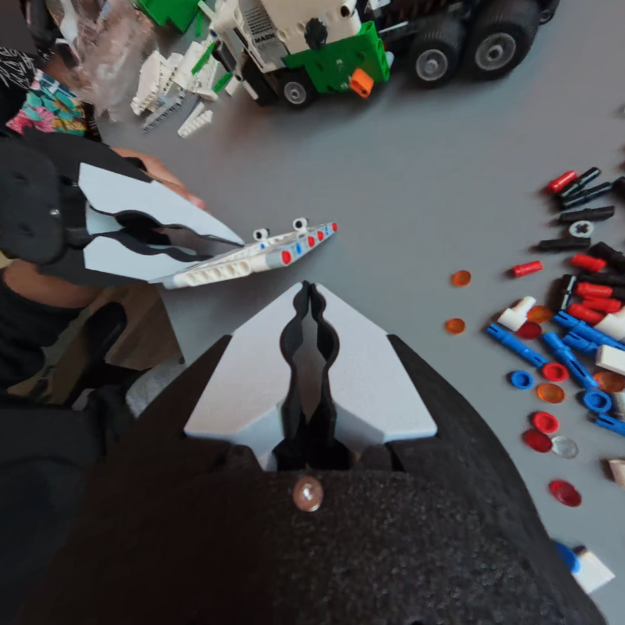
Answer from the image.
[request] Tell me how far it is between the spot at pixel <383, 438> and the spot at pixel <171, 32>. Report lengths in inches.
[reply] 26.3 inches
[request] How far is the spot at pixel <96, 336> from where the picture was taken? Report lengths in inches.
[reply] 17.0 inches
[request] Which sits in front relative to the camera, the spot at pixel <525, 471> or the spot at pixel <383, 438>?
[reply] the spot at pixel <383, 438>
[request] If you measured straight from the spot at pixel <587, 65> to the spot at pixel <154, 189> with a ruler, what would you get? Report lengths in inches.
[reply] 9.4 inches
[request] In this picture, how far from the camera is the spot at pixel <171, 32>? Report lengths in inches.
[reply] 17.1 inches
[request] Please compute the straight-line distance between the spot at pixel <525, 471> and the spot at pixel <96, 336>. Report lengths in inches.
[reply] 21.7 inches
